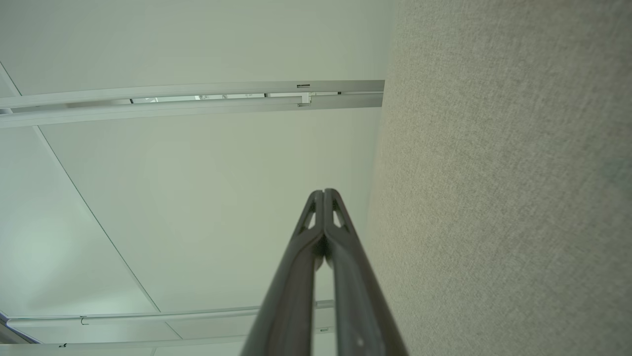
Question: What's the distance to the surface at (332, 98) from the camera position? [cm]
Answer: I'd estimate 66.3cm.

Question: I'd like the distance from the camera to the surface at (228, 200). [cm]
Answer: Approximately 81.3cm.

Question: Estimate how far the surface at (151, 128) lies from the surface at (228, 200) in the physical scene. [cm]
Answer: Around 30.5cm, point to point.

Question: what depth is the surface at (162, 22) at
[cm]
Answer: About 54.3cm.

